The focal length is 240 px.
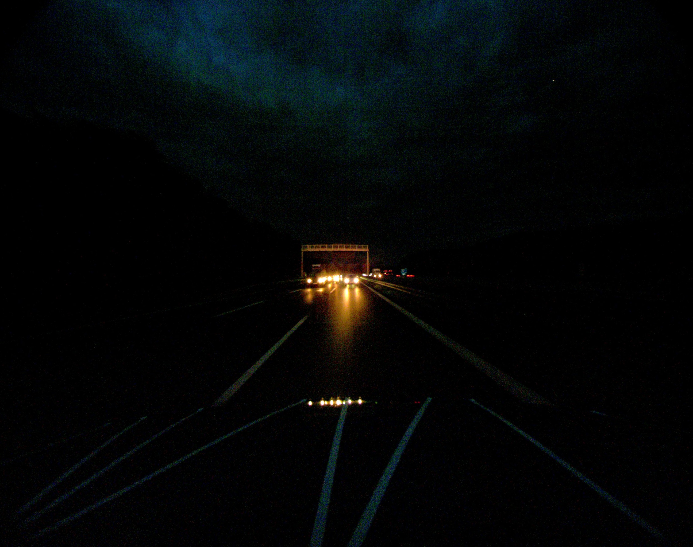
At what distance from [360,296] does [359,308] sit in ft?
18.4

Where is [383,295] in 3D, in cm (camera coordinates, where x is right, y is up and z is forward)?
(251, -139, 1729)

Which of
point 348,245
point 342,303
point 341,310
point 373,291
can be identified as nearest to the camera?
point 341,310

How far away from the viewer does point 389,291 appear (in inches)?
741

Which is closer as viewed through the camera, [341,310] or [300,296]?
[341,310]

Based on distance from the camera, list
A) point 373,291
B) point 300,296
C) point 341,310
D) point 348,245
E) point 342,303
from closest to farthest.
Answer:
point 341,310 < point 342,303 < point 300,296 < point 373,291 < point 348,245

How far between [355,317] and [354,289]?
48.9ft

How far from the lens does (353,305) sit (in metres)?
12.7

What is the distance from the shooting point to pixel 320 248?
60353 mm

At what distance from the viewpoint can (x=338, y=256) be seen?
61.6m

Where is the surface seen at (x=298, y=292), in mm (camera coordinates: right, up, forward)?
(-4474, -1521, 22208)

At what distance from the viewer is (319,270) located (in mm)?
31651

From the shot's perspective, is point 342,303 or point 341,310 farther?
point 342,303

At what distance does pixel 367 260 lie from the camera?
64690mm

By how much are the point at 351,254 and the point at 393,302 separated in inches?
1919

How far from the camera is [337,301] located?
1456 cm

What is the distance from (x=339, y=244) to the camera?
60239 millimetres

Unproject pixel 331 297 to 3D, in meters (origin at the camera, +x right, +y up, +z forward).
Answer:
(-1.13, -1.49, 16.88)

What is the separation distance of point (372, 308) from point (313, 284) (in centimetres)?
1979

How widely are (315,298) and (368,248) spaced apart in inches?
1787

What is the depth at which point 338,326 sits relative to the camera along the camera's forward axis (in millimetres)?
7712

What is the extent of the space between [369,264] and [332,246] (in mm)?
10027
